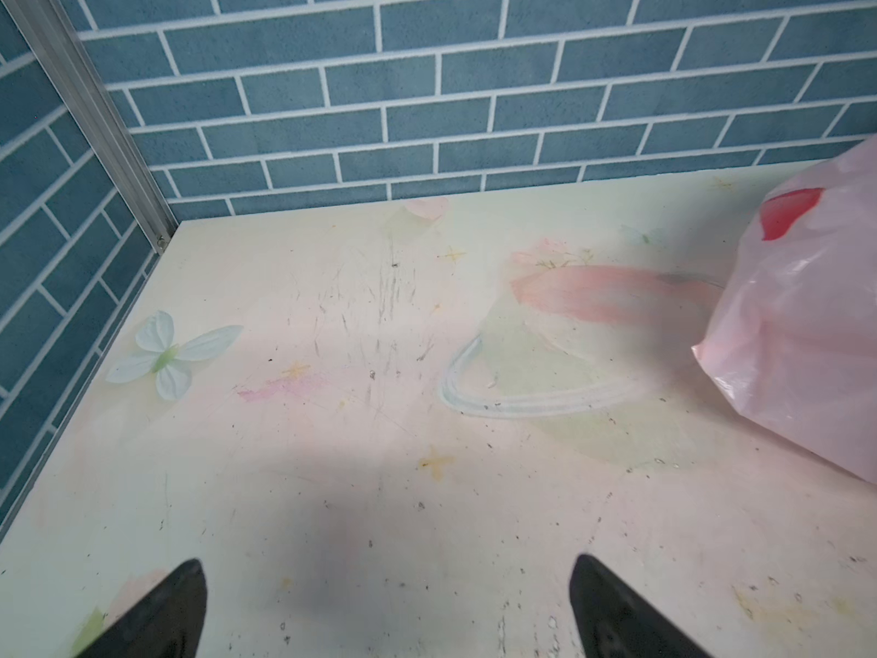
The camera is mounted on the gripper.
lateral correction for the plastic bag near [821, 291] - right
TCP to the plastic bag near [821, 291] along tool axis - 4.8 inches
